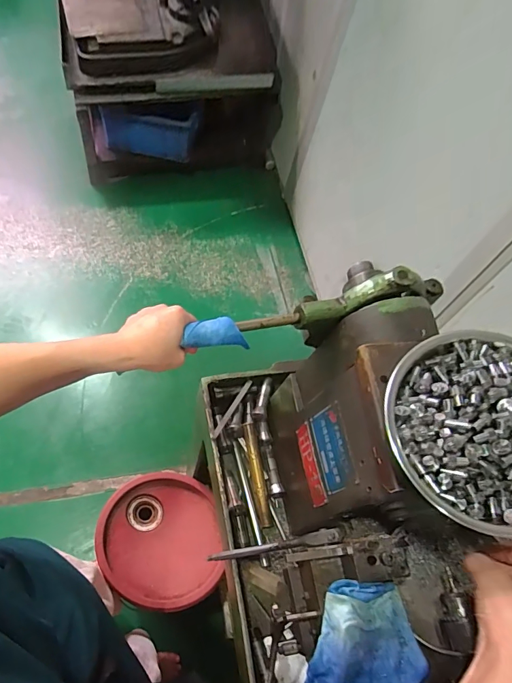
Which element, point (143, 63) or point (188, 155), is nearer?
point (143, 63)

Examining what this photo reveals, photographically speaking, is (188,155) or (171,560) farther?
(188,155)

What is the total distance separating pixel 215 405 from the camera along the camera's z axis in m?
0.69

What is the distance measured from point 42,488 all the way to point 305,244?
129.7 centimetres

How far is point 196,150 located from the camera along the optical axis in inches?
72.96

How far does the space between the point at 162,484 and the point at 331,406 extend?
538 millimetres

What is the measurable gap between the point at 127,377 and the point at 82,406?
17.9 cm

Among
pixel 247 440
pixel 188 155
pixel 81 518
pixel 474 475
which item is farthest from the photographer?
pixel 188 155

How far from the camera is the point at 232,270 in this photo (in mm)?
1725

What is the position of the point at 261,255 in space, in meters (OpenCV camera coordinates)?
(-0.007, -0.286, 1.803)

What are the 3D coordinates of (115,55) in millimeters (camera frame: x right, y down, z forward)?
(-497, -897, 1646)

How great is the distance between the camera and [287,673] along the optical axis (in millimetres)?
500

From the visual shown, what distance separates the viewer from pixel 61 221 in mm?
1706

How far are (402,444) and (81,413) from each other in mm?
1185

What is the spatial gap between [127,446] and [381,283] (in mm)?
1026

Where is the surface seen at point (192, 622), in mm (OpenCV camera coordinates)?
(-182, 833, 1069)

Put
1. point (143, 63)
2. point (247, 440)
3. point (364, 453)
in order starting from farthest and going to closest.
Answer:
point (143, 63) > point (247, 440) > point (364, 453)

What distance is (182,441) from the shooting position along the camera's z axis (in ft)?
4.41

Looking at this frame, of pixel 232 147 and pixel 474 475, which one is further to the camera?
pixel 232 147

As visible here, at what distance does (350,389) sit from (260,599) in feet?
1.08

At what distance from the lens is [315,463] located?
54.0 centimetres

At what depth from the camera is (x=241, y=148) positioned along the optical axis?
1929 millimetres

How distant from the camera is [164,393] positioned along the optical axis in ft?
4.43
